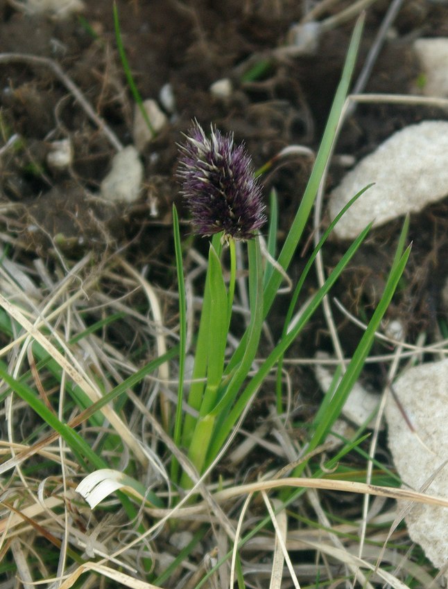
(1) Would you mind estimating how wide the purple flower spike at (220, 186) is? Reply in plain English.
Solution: A gripper closing on the purple flower spike at (220, 186) needs an opening of about 1.2 cm.
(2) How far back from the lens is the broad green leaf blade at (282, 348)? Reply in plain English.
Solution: The broad green leaf blade at (282, 348) lies at roughly 15.3 cm from the camera.
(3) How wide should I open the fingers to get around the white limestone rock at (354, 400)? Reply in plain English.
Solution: The span of the white limestone rock at (354, 400) from edge to edge is 0.8 cm.
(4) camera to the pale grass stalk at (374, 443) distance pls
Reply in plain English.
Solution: The estimated depth of the pale grass stalk at (374, 443) from the camera is 17.6 cm.
